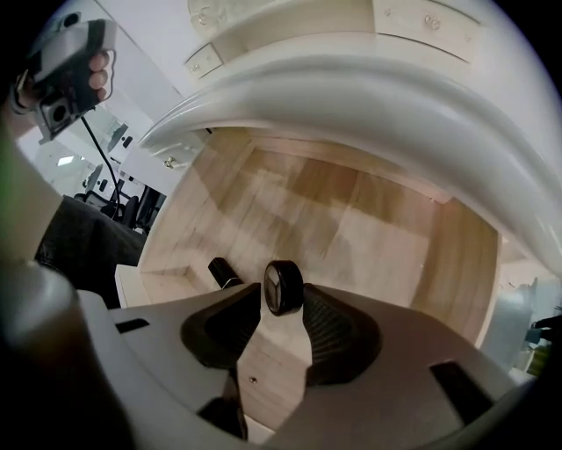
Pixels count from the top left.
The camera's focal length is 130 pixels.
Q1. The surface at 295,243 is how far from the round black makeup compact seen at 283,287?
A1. 53 mm

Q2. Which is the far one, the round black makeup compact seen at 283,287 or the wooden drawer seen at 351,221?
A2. the wooden drawer

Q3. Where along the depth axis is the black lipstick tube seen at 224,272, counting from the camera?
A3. 142 mm

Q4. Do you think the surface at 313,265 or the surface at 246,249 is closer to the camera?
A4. the surface at 313,265

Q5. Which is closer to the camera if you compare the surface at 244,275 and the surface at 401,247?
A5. the surface at 401,247

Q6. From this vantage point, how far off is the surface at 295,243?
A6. 139 mm

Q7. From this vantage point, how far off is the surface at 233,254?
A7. 158 mm

